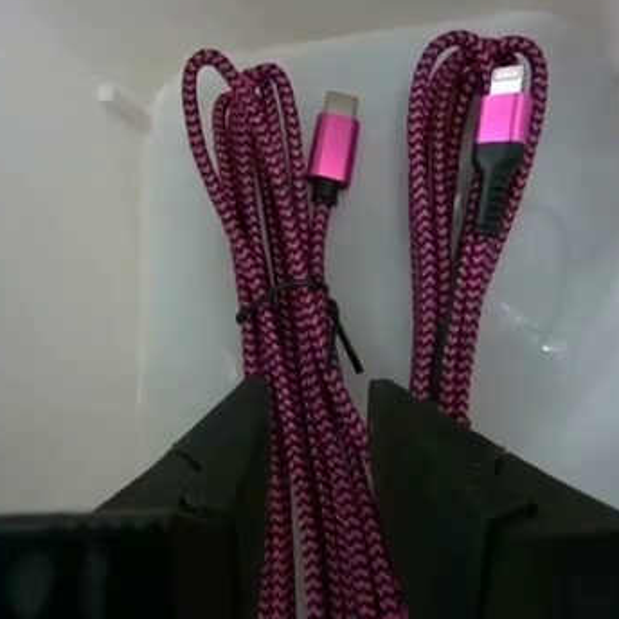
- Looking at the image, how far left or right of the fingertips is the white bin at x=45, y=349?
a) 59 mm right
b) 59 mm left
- b
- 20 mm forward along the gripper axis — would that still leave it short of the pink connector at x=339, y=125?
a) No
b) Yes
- b
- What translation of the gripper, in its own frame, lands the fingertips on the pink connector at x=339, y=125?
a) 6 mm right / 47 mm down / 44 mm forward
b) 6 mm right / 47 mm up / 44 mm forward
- b
